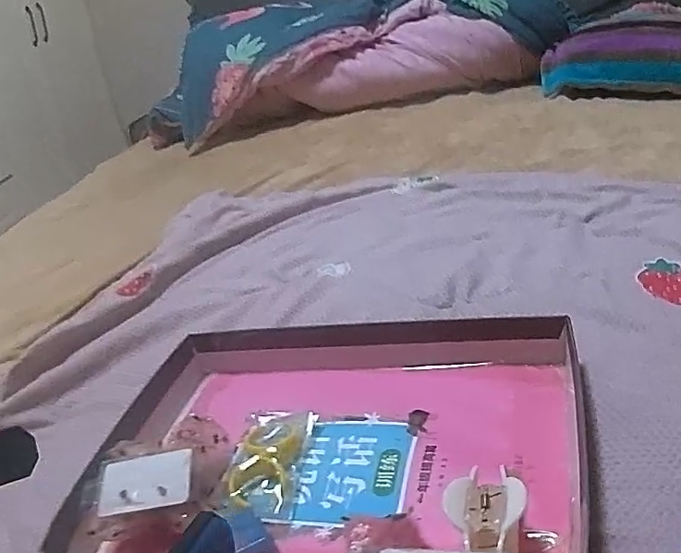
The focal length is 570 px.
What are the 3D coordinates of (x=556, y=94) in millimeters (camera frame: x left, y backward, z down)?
(-434, -1096, -398)

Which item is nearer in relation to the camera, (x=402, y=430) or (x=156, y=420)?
(x=402, y=430)

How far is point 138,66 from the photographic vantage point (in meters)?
2.648

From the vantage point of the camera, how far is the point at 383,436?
0.344 m

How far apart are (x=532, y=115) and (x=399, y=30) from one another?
48.7 centimetres

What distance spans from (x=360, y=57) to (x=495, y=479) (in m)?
1.185

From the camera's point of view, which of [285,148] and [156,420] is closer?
[156,420]

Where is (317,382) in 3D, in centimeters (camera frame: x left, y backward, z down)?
(1.8, -41.8, 7.8)

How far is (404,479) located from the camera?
1.014 ft

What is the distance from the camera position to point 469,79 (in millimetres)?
1277

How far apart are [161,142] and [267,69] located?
52.4 cm

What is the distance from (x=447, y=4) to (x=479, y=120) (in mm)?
458

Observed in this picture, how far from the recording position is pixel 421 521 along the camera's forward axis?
281 mm

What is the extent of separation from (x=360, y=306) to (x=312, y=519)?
221 mm

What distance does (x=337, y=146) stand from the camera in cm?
107.8

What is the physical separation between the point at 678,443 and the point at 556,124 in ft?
2.483

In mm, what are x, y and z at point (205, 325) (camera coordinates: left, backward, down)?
(128, -525, 43)

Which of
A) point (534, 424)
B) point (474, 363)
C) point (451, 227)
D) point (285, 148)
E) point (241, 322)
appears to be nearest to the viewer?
point (534, 424)

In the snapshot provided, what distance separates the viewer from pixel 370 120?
1.227 meters

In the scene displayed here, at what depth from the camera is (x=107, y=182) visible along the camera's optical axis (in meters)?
1.437

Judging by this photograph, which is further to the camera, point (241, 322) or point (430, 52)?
point (430, 52)

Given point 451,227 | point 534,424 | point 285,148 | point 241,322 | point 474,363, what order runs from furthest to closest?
point 285,148 → point 451,227 → point 241,322 → point 474,363 → point 534,424

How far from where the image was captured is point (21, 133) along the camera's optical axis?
7.475ft
